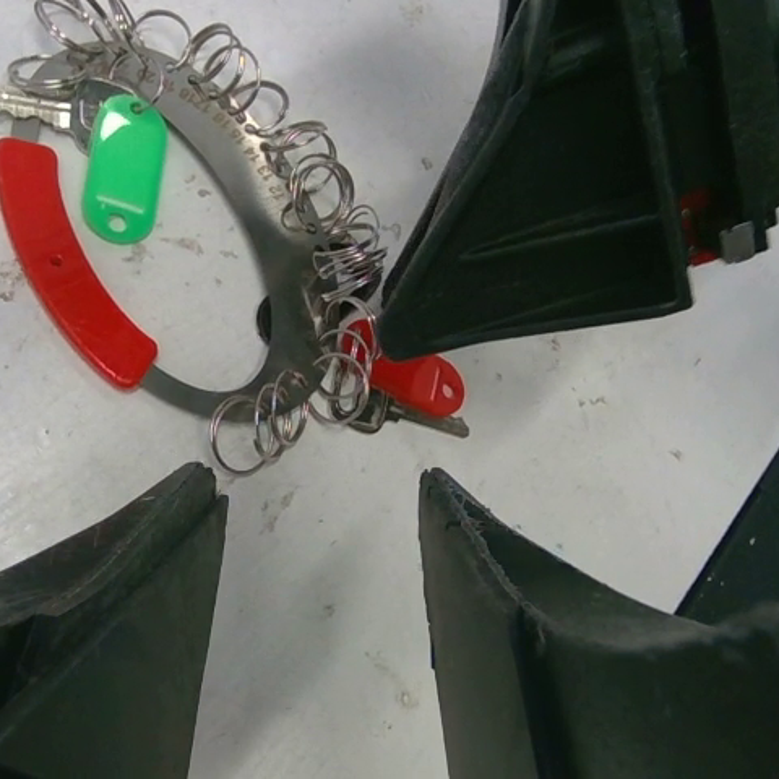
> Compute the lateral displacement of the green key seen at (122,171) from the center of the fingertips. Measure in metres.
left 0.063 metres
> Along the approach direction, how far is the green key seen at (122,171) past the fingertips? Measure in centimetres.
10.8 centimetres
